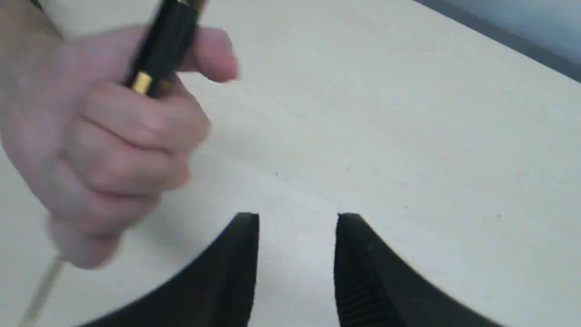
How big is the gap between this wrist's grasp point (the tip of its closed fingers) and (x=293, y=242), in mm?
216

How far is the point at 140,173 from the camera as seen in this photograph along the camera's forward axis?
15.3 cm

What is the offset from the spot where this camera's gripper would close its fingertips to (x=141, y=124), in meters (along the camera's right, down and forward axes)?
(-0.056, -0.037, 0.026)

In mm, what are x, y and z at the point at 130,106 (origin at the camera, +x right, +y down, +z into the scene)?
(-58, -17, 148)

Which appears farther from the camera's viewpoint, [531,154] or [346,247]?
[531,154]

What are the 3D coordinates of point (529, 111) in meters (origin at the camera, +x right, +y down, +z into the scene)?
(0.229, -0.041, 0.391)

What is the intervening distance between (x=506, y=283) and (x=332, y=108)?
0.21 metres

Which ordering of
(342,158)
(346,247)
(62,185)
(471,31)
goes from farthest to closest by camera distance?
1. (471,31)
2. (342,158)
3. (62,185)
4. (346,247)

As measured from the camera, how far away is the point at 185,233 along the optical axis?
32.1 centimetres

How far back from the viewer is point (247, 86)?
0.36 metres

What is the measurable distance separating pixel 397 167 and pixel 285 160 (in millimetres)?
100

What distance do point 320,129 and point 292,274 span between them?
4.91 inches

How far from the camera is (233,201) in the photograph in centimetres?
33.2

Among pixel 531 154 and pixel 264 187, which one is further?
pixel 531 154

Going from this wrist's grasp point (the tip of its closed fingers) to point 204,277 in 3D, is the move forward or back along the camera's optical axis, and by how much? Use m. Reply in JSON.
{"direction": "back", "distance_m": 0.042}

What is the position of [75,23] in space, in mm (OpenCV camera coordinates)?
(-184, -111, 349)

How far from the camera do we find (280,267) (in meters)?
0.33

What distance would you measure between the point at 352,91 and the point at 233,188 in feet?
0.46

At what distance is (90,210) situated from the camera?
0.507 ft

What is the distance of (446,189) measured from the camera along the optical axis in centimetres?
36.1

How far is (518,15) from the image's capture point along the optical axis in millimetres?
406

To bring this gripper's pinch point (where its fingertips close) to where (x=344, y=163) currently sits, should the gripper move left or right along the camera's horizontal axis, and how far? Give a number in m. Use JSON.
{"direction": "right", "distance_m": 0.045}

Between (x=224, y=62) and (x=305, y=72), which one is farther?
(x=305, y=72)

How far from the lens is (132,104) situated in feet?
0.49

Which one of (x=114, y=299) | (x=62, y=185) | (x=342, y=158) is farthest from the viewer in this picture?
(x=342, y=158)

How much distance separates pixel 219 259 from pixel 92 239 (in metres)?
0.10

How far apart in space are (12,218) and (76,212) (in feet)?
0.66
